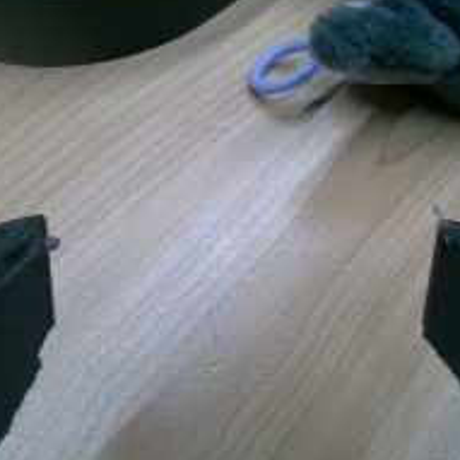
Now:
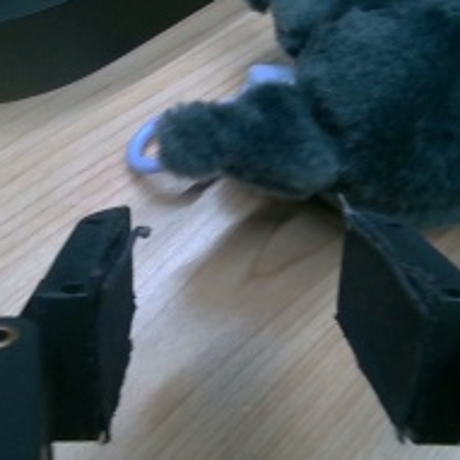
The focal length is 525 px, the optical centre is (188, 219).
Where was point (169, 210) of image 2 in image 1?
[292, 127]
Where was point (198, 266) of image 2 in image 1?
[335, 159]
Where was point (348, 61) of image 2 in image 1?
out of view
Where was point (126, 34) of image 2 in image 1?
out of view
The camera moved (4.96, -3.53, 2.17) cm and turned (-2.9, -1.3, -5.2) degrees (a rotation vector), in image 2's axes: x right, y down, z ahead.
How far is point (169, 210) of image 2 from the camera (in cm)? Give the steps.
In image 1: (292, 127)
Lens distortion: small
Corrected for the turn = (292, 127) rotated by (2.9, 1.3, 5.2) degrees = (315, 109)
Shift in x = 315 - 169 = 146 px
Pixels from centre = 315 - 188 = 127 px
Depth = (focal length * move right - pixels from centre * move ahead) / shift = (525 * 4.96 - 127 * 2.17) / 146 = (2604 - 275.59) / 146 = 2328.41 / 146 = 15.9 cm
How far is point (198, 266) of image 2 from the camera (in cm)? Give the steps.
In image 1: (335, 159)
Lens distortion: small
Corrected for the turn = (335, 159) rotated by (2.9, 1.3, 5.2) degrees = (355, 146)
Shift in x = 355 - 198 = 157 px
Pixels from centre = 355 - 188 = 167 px
Depth = (focal length * move right - pixels from centre * move ahead) / shift = (525 * 4.96 - 167 * 2.17) / 157 = (2604 - 362.39) / 157 = 2241.61 / 157 = 14.3 cm
